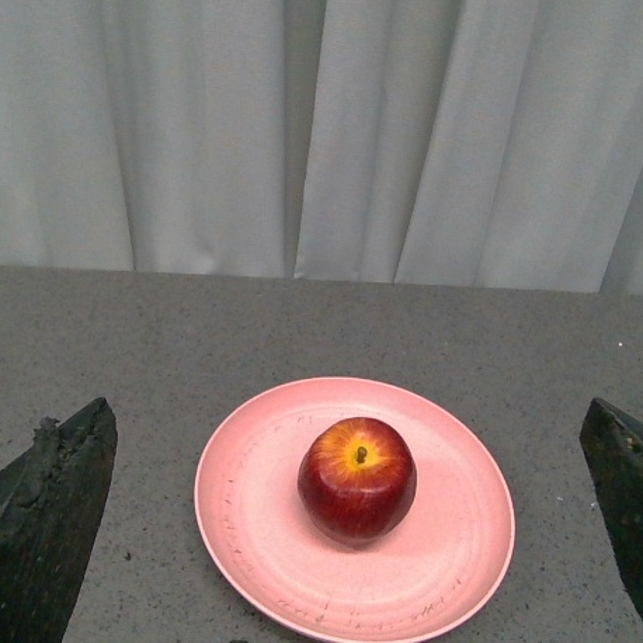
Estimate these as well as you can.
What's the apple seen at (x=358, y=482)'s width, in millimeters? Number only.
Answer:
79
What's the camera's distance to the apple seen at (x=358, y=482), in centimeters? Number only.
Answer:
35.2
